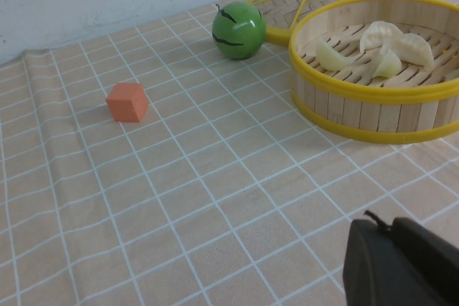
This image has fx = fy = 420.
To pick up the green ball, how wide is it across? 3.0 in.
depth of the green ball 22.0 in.
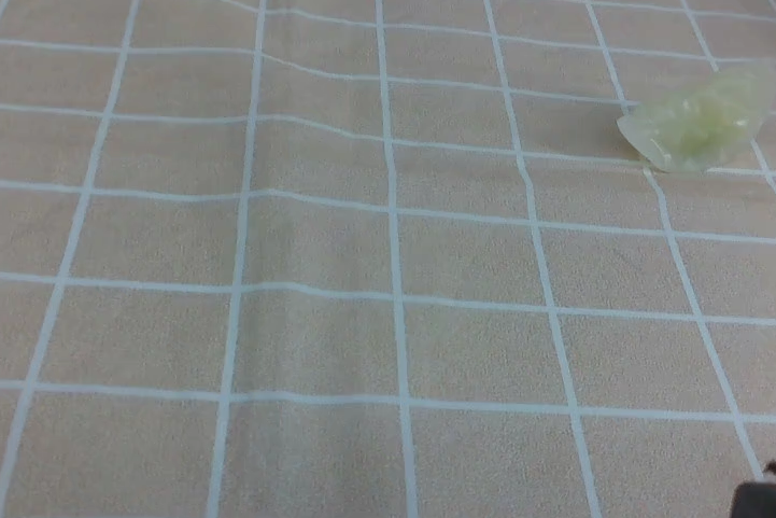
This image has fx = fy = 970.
To pick up the pale green dumpling at (693, 128), how wide is it across? 1.3 in.
depth of the pale green dumpling at (693, 128) 14.5 in.
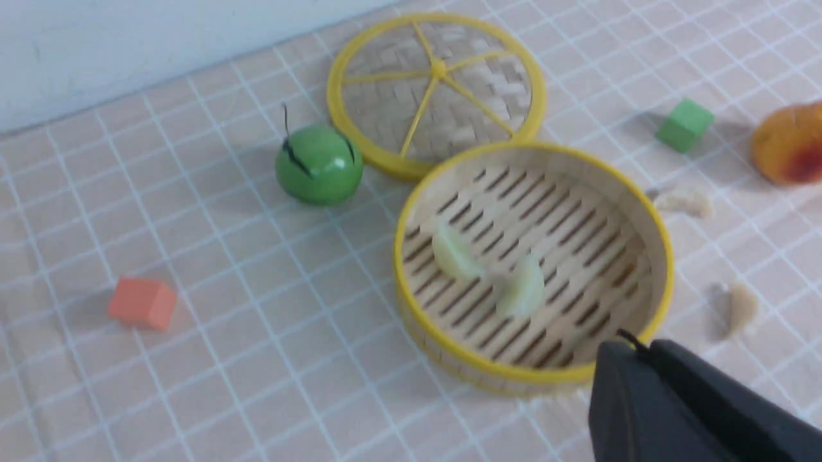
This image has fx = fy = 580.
depth of the green ball 19.2 in.
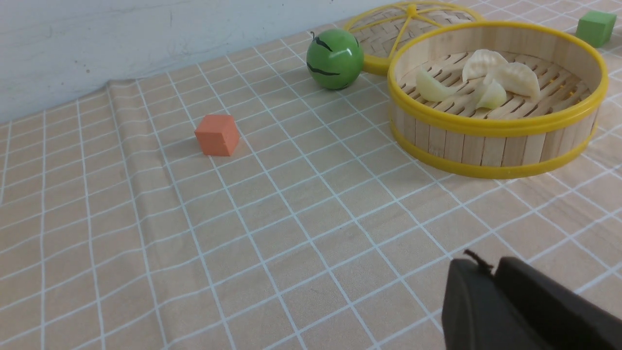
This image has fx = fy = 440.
depth of the green ball 21.9 in.
